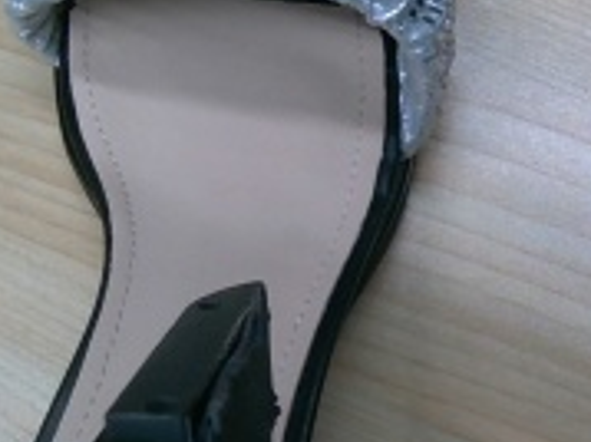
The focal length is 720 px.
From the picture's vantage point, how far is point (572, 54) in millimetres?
173

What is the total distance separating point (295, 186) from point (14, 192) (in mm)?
76

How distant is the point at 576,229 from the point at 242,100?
0.272 ft

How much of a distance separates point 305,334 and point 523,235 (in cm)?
6.0

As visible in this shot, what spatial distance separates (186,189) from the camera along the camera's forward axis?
16.5 centimetres

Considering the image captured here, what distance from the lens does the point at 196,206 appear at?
162 millimetres

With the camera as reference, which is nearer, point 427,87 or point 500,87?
point 427,87

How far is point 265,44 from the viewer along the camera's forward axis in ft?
0.567

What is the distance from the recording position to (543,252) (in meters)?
0.162

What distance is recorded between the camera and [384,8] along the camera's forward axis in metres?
0.136

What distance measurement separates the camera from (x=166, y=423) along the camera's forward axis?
0.227ft

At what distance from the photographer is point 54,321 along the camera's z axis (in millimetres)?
182

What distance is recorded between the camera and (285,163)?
0.163 meters

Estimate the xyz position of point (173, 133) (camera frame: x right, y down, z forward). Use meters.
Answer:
(-0.027, -0.020, 0.171)

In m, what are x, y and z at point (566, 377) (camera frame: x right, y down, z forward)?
(0.061, 0.036, 0.154)

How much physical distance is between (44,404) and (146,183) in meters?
0.059

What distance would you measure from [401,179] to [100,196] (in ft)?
0.222

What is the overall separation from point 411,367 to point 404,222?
0.035m

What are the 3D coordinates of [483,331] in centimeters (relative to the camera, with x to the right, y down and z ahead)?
(4.4, 2.5, 16.0)
